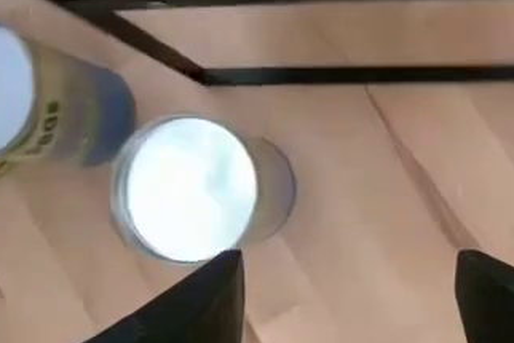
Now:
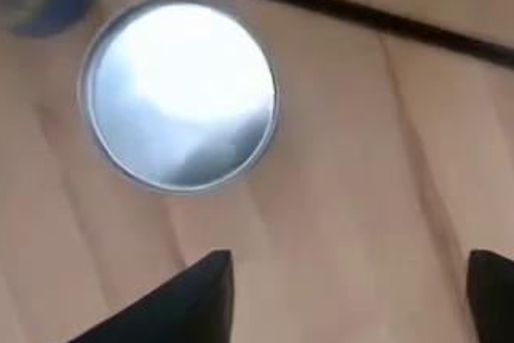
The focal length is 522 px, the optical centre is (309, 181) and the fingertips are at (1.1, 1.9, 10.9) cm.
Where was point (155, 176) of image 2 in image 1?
[182, 253]
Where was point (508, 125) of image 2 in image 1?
[500, 131]
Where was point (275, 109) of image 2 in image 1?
[256, 181]
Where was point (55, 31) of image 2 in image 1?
[109, 156]
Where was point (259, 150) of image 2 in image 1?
[253, 215]
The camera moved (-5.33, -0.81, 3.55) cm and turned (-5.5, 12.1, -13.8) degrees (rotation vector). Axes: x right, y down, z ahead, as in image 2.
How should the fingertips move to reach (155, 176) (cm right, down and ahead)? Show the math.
Match in image 1: (182, 253)
Lens distortion: small
Without the rotation = (182, 253) rotated by (5.5, -12.1, 13.8) degrees = (50, 158)
Parallax in x = 50 - 155 = -105 px
Pixels from centre = 50 - 309 = -259 px
Depth = (focal length * move right - pixels from centre * move ahead) / parallax = (522 * (-5.33) - (-259) * 3.55) / (-105) = (-2782.26 - (-919.45)) / (-105) = -1862.81 / (-105) = 17.7 cm
Right of the camera = (x - centre x) * depth / focal length = (155 - 309) * 17.7 / 522 = -5.2 cm
Down from the camera = (y - centre y) * depth / focal length = (176 - 181) * 17.7 / 522 = -0.2 cm
From the fingertips = (right, down, depth) - fingertips = (-5.2, -0.2, 17.7) - (1.1, 1.9, 10.9) = (-6.3, -2.1, 6.8) cm
Between the fingers? no
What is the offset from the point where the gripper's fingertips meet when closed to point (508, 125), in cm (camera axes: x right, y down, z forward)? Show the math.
Match in image 1: (500, 131)
Lens distortion: small
Without the rotation = (500, 131) rotated by (5.5, -12.1, 13.8) degrees = (396, 117)
Parallax in x = 396 - 508 = -112 px
Pixels from centre = 396 - 309 = 87 px
Depth = (focal length * move right - pixels from centre * move ahead) / parallax = (522 * (-5.33) - 87 * 3.55) / (-112) = (-2782.26 - 308.85) / (-112) = -3091.11 / (-112) = 27.6 cm
Right of the camera = (x - centre x) * depth / focal length = (508 - 309) * 27.6 / 522 = 10.5 cm
Down from the camera = (y - centre y) * depth / focal length = (125 - 181) * 27.6 / 522 = -3.0 cm
From the fingertips = (right, down, depth) - fingertips = (10.5, -3.0, 27.6) - (1.1, 1.9, 10.9) = (9.4, -4.9, 16.7) cm
Between the fingers? no
